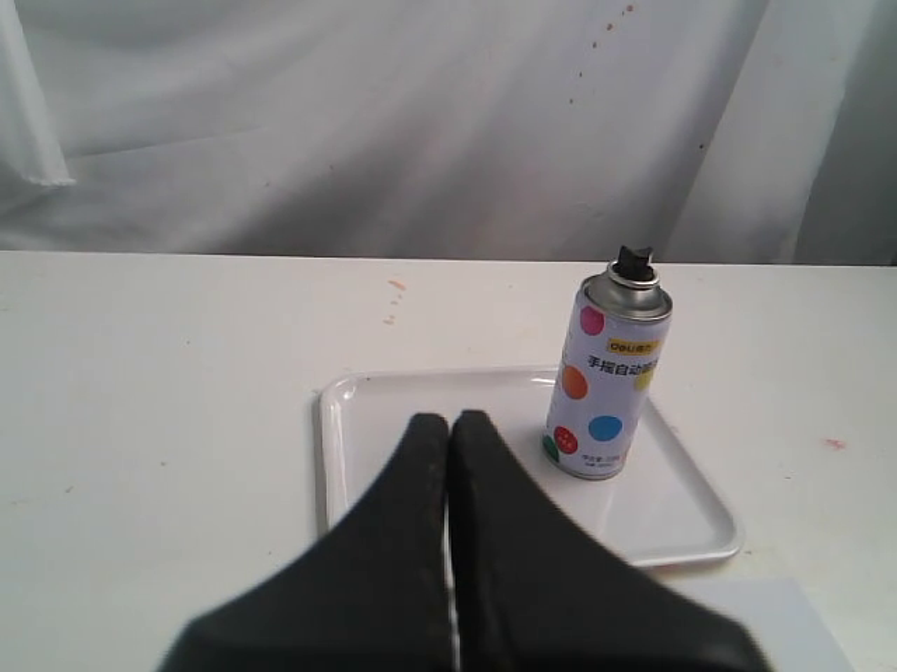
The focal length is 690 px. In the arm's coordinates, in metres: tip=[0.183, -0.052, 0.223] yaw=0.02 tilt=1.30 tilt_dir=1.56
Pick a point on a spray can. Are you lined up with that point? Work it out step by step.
Spray can: at (606, 387)
Spot straight below the gripper: below the picture
Error right in the picture ≈ 0.128 m
Error up in the picture ≈ 0.251 m
Picture right, in the arm's axes = (cos(yaw), sin(yaw)) = (cos(0.02), sin(0.02)) = (1.000, 0.020)
Picture up, in the arm's axes = (-sin(yaw), cos(yaw)) = (-0.020, 1.000)
Move = error right · picture right + error up · picture up = 0.128 · (1.000, 0.020) + 0.251 · (-0.020, 1.000) = (0.123, 0.254) m
New position = tip + move = (0.183, -0.052) + (0.123, 0.254) = (0.306, 0.202) m
Length of the move = √(0.123² + 0.254²) = 0.282 m
Lined up (within 0.02 m)? 0.282 ≥ 0.02, so no
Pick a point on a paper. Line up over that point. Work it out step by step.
Paper: at (785, 616)
Spot straight below the gripper: below the picture
Error right in the picture ≈ 0.231 m
Error up in the picture ≈ 0.142 m
Picture right, in the arm's axes = (cos(yaw), sin(yaw)) = (cos(0.02), sin(0.02)) = (1.000, 0.020)
Picture up, in the arm's axes = (-sin(yaw), cos(yaw)) = (-0.020, 1.000)
Move = error right · picture right + error up · picture up = 0.231 · (1.000, 0.020) + 0.142 · (-0.020, 1.000) = (0.228, 0.147) m
New position = tip + move = (0.183, -0.052) + (0.228, 0.147) = (0.411, 0.095) m
Length of the move = √(0.228² + 0.147²) = 0.271 m
Lined up already (within 0.02 m)? 0.271 ≥ 0.02, so no
